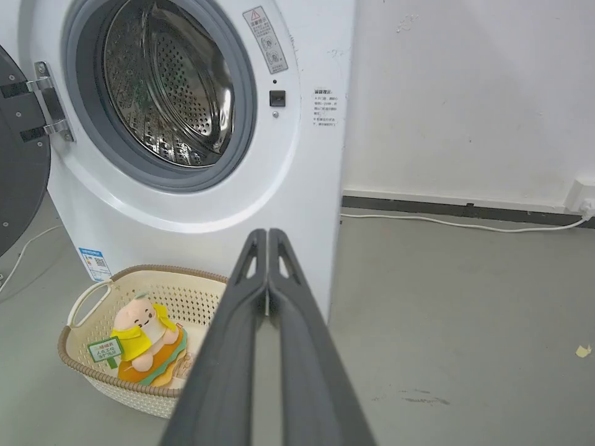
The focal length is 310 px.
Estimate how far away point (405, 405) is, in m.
0.528
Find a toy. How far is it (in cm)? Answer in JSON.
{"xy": [152, 339], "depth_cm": 54.2}
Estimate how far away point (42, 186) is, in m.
0.547
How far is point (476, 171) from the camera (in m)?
0.882
